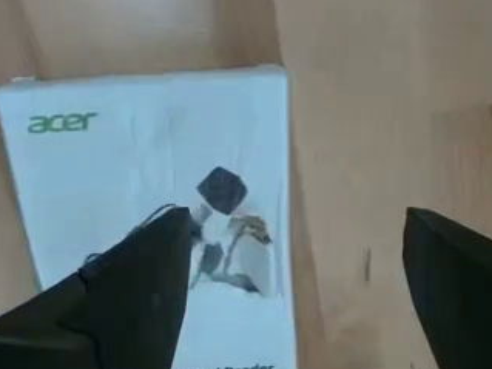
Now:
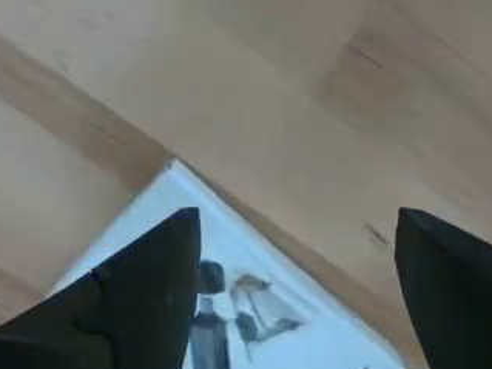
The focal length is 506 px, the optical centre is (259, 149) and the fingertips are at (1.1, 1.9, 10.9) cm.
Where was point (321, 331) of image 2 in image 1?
[266, 310]
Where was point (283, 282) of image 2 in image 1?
[280, 249]
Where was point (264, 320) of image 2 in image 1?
[230, 264]
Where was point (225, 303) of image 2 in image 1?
[217, 226]
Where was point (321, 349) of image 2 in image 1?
[250, 325]
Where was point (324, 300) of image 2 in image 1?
[289, 286]
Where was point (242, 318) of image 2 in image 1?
[215, 249]
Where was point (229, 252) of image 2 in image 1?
[261, 186]
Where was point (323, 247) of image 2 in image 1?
[317, 244]
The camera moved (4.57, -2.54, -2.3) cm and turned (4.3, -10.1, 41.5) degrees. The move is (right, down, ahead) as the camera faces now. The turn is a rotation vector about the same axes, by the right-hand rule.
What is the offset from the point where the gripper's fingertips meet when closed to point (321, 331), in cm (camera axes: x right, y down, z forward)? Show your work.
Same point in image 1: (266, 310)
Lens distortion: small
With the camera's turn undone = (266, 310) rotated by (-4.3, 10.1, -41.5) degrees = (476, 276)
Shift in x = 476 - 321 = 155 px
Pixels from centre = 476 - 259 = 217 px
Depth = (focal length * move right - pixels from centre * move ahead) / shift = (506 * 4.57 - 217 * (-2.3)) / 155 = (2312.42 - (-499.1)) / 155 = 2811.52 / 155 = 18.1 cm
Right of the camera = (x - centre x) * depth / focal length = (321 - 259) * 18.1 / 506 = 2.2 cm
Down from the camera = (y - centre y) * depth / focal length = (331 - 149) * 18.1 / 506 = 6.5 cm
Offset = (right, down, depth) - fingertips = (2.2, 6.5, 18.1) - (1.1, 1.9, 10.9) = (1.1, 4.6, 7.2) cm
Would closing now pinch that exact spot? no
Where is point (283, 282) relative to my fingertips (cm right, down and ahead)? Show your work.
Same point in image 1: (280, 249)
Lens distortion: small
With the camera's turn undone = (280, 249) rotated by (-4.3, 10.1, -41.5) degrees = (443, 217)
Shift in x = 443 - 283 = 160 px
Pixels from centre = 443 - 259 = 184 px
Depth = (focal length * move right - pixels from centre * move ahead) / shift = (506 * 4.57 - 184 * (-2.3)) / 160 = (2312.42 - (-423.2)) / 160 = 2735.62 / 160 = 17.1 cm
Right of the camera = (x - centre x) * depth / focal length = (283 - 259) * 17.1 / 506 = 0.8 cm
Down from the camera = (y - centre y) * depth / focal length = (282 - 149) * 17.1 / 506 = 4.5 cm
Offset = (right, down, depth) - fingertips = (0.8, 4.5, 17.1) - (1.1, 1.9, 10.9) = (-0.3, 2.6, 6.2) cm
Would closing now pinch that exact spot? no
